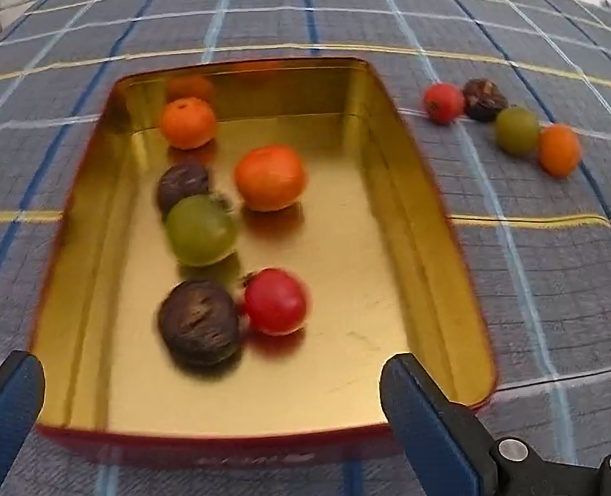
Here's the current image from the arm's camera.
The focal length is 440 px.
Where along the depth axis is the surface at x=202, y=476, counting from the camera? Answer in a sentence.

Seen from the camera, the surface at x=202, y=476 lies at a depth of 6.4 in.

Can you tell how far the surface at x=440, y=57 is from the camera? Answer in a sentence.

Relative to the camera, the surface at x=440, y=57 sits at a depth of 15.5 in.

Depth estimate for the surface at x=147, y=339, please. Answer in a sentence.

The depth at the surface at x=147, y=339 is 8.0 in.

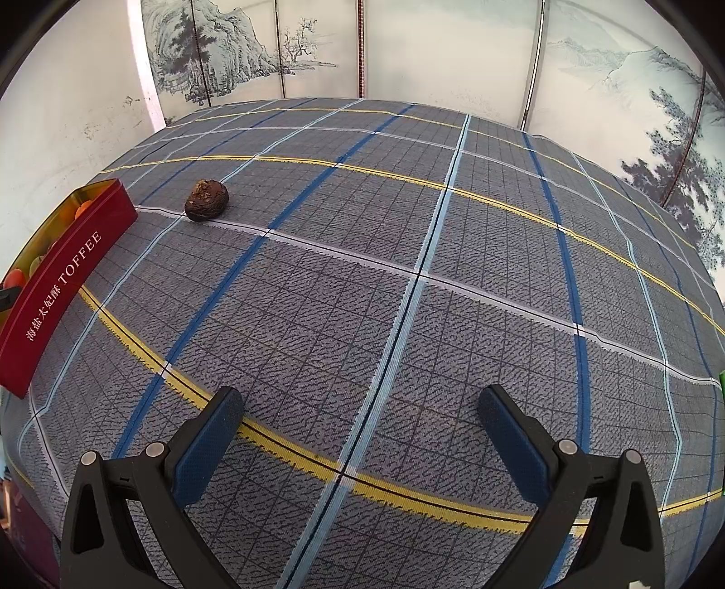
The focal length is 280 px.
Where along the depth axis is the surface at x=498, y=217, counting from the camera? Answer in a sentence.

Seen from the camera, the surface at x=498, y=217 lies at a depth of 7.5 in.

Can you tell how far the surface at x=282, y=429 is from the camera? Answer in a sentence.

Relative to the camera, the surface at x=282, y=429 sits at a depth of 4.1 in.

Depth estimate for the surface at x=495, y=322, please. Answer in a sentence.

The depth at the surface at x=495, y=322 is 5.3 in.

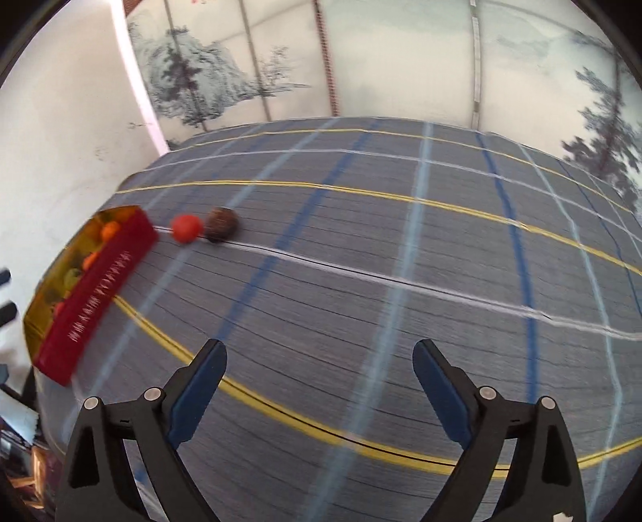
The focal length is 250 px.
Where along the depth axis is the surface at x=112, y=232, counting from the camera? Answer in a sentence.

Seen from the camera, the surface at x=112, y=232 lies at a depth of 10.7 in.

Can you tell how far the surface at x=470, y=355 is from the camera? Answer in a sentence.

Relative to the camera, the surface at x=470, y=355 sits at a depth of 4.8 in.

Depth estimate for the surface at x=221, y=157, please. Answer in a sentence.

The depth at the surface at x=221, y=157 is 16.5 in.

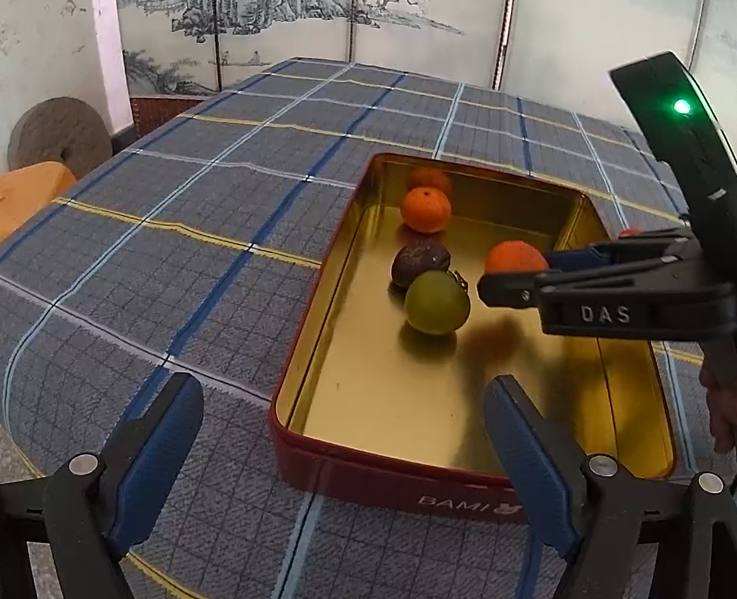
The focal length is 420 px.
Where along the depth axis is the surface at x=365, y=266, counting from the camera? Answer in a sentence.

Seen from the camera, the surface at x=365, y=266 lies at a depth of 11.3 in.

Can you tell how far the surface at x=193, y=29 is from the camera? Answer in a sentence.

Relative to the camera, the surface at x=193, y=29 sits at a depth of 45.9 in.

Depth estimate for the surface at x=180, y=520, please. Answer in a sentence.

The depth at the surface at x=180, y=520 is 6.2 in.

